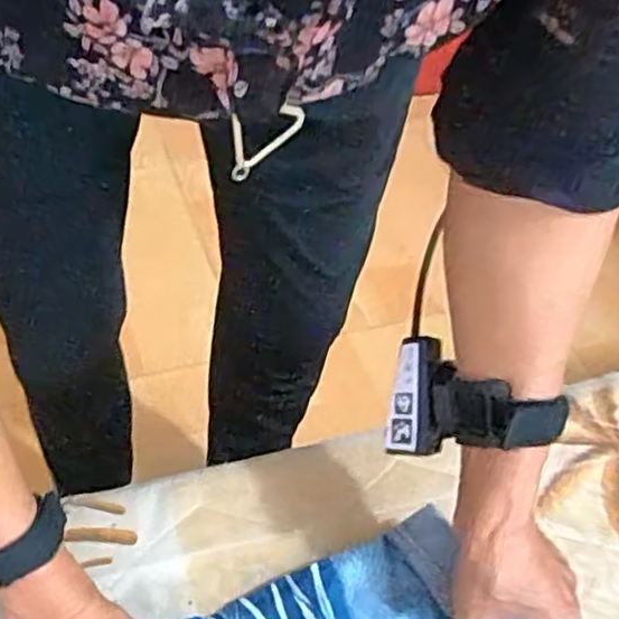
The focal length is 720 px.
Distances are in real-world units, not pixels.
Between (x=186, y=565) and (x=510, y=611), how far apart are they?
20.4cm

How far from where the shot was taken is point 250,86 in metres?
0.22

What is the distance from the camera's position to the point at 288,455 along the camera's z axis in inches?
21.29

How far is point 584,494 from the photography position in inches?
22.27

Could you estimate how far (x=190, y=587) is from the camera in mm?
458

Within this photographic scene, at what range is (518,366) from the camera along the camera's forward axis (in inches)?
15.20

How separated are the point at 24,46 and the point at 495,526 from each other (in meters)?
0.32

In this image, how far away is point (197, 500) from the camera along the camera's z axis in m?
0.50

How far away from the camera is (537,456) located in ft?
1.32

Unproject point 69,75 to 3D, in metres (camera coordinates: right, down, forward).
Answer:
(-0.080, -0.074, 0.246)

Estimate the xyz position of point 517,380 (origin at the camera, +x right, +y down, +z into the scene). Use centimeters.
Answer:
(10.0, 4.0, 38.7)

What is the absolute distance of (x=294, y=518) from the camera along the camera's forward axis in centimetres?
51.2

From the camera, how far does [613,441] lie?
60.1 centimetres

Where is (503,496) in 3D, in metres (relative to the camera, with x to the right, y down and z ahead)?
(0.100, 0.102, 0.396)
